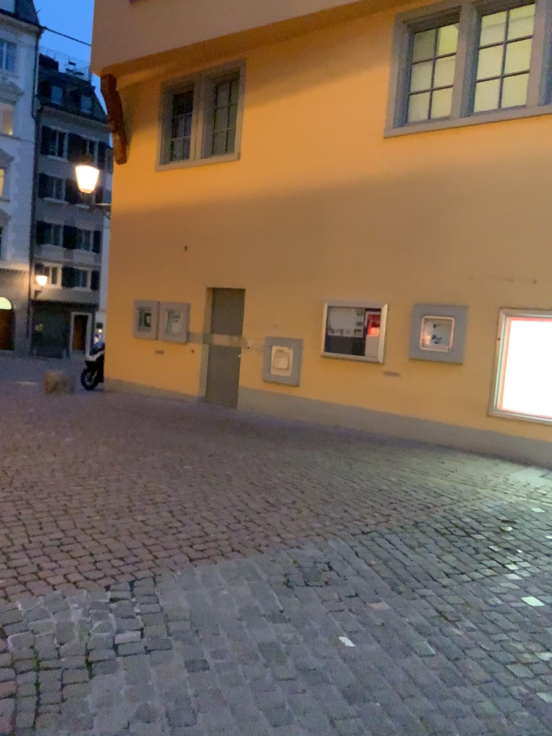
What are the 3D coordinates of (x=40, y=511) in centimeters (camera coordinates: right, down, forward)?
(-156, 101, 409)

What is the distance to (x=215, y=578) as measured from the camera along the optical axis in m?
3.30

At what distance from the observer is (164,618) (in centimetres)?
282

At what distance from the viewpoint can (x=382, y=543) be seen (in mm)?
4039

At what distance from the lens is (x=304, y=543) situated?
12.9ft

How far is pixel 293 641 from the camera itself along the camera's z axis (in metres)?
2.70

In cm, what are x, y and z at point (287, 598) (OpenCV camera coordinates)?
(6, 121, 312)

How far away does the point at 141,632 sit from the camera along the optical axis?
2.68 meters

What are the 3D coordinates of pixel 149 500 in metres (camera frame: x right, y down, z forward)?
(-0.93, 1.04, 4.57)

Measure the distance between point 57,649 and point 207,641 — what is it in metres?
0.61

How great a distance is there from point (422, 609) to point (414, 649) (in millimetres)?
431

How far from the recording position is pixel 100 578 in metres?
3.19

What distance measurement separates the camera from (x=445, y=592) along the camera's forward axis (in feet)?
10.9

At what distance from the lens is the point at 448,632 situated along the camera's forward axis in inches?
113
